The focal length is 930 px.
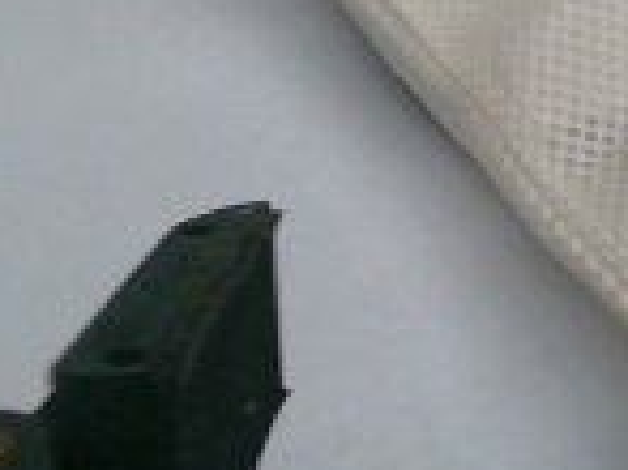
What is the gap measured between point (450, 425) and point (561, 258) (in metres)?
0.045

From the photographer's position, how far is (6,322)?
22.5cm

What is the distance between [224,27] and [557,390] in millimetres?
171

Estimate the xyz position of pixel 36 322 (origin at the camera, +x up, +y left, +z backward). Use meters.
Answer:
(-0.020, 0.063, -0.225)

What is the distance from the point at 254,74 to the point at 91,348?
0.220 meters

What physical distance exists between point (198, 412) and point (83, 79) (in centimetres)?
23.2

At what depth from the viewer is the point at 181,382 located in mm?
72

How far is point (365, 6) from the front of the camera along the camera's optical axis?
247 millimetres

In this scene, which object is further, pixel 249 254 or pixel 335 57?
pixel 335 57

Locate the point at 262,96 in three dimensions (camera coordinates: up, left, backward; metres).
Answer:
(0.041, 0.014, -0.281)

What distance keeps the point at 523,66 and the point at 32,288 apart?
0.430ft

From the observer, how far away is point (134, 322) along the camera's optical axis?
0.259ft

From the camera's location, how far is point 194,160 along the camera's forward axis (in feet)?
0.858

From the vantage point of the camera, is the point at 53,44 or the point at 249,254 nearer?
the point at 249,254

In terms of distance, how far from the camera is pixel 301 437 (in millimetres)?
196

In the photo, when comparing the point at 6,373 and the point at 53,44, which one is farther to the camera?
the point at 53,44

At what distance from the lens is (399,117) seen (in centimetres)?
26.6

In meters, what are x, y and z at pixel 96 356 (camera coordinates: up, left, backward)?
(-0.009, 0.016, -0.074)

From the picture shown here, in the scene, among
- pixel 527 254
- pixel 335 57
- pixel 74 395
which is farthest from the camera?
pixel 335 57

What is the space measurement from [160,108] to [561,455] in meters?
0.156

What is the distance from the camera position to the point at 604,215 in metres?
0.208

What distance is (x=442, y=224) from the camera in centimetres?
23.6

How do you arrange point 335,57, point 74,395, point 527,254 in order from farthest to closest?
point 335,57, point 527,254, point 74,395
